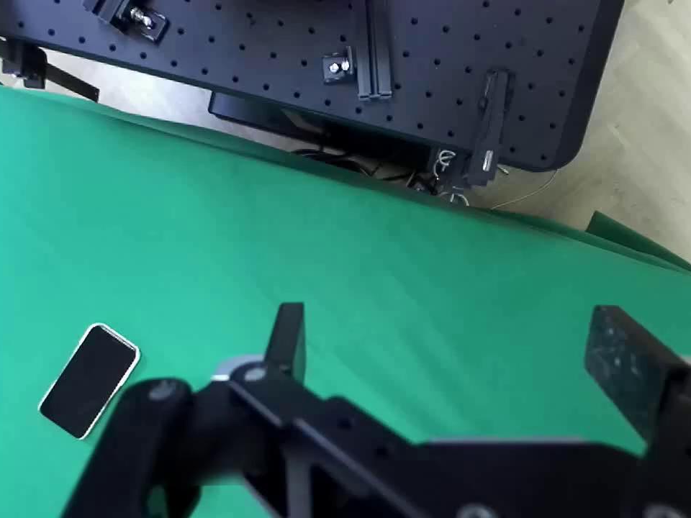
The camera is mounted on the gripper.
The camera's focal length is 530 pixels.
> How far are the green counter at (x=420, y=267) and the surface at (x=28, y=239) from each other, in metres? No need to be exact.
Approximately 0.50 metres.
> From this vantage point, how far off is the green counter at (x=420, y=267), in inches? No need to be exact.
Approximately 26 inches.
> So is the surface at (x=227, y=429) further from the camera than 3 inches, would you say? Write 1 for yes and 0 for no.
1
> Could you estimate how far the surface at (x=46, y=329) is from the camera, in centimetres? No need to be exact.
Approximately 70 centimetres.
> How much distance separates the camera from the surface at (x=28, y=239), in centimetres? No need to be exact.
Approximately 68 centimetres.
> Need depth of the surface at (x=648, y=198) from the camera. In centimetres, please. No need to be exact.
Approximately 149 centimetres.
